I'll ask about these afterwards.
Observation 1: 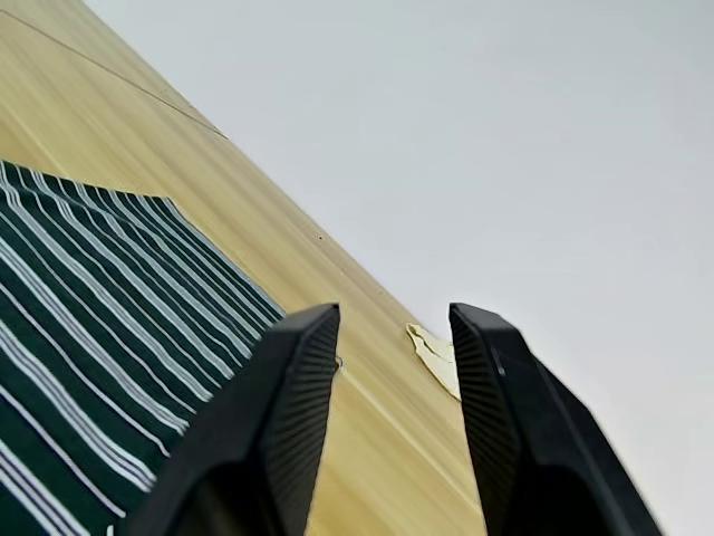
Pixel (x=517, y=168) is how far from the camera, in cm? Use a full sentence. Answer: Measured from the camera, pixel (x=517, y=168) is 64.1 centimetres away.
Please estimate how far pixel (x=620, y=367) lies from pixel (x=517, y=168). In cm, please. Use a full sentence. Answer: The direct distance between pixel (x=620, y=367) and pixel (x=517, y=168) works out to 41.7 centimetres.
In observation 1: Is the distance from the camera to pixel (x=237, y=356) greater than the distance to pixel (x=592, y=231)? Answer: Nope.
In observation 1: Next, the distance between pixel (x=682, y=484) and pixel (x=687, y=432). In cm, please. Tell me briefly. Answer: Straight-line distance, pixel (x=682, y=484) to pixel (x=687, y=432): 9.5 centimetres.
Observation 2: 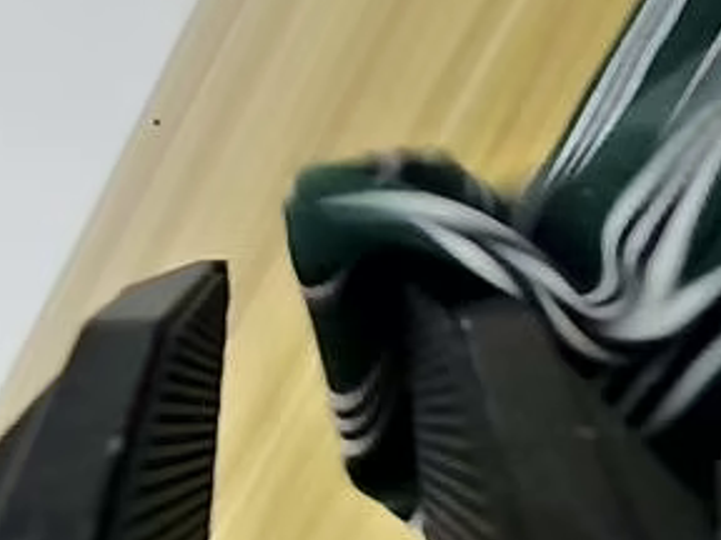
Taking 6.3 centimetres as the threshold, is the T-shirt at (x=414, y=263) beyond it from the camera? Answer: Yep.
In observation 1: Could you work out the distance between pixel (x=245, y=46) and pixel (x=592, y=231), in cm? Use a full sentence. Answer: The estimated distance from pixel (x=592, y=231) to pixel (x=245, y=46) is 78.7 centimetres.
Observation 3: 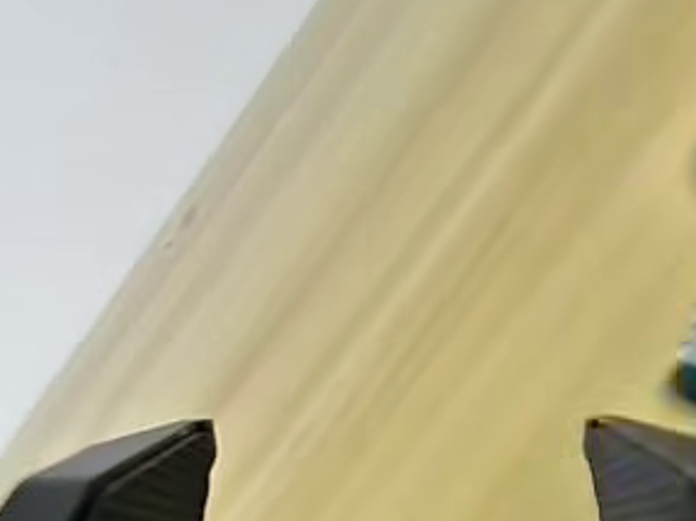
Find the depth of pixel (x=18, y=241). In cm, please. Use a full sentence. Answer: The depth of pixel (x=18, y=241) is 54.0 centimetres.
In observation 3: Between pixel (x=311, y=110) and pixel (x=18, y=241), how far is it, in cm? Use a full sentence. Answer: The distance of pixel (x=18, y=241) from pixel (x=311, y=110) is about 23.7 centimetres.
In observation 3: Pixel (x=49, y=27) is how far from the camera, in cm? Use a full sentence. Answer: The camera is separated from pixel (x=49, y=27) by 51.4 centimetres.
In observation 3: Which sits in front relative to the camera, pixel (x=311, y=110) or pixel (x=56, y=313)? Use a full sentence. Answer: Between pixel (x=311, y=110) and pixel (x=56, y=313), the one closer to the camera is pixel (x=311, y=110).
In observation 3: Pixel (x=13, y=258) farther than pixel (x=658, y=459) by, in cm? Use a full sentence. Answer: Subtracting the depth of pixel (x=658, y=459) from that of pixel (x=13, y=258) gives 46.8 centimetres.
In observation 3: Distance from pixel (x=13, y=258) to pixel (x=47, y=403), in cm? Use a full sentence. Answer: The real-world distance between pixel (x=47, y=403) and pixel (x=13, y=258) is approximately 11.9 centimetres.
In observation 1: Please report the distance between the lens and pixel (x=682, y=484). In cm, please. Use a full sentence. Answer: Measured from the camera, pixel (x=682, y=484) is 59.9 centimetres away.
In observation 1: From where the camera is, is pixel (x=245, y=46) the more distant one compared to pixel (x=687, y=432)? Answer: Yep.
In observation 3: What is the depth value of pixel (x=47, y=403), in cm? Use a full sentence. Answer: Relative to the camera, pixel (x=47, y=403) sits at a depth of 57.9 centimetres.
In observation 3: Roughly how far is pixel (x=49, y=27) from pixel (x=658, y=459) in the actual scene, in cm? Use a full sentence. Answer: As the crow flies, pixel (x=49, y=27) to pixel (x=658, y=459) is 52.3 centimetres.
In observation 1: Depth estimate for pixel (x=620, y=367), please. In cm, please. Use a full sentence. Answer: From the lens, pixel (x=620, y=367) is about 62.4 centimetres away.
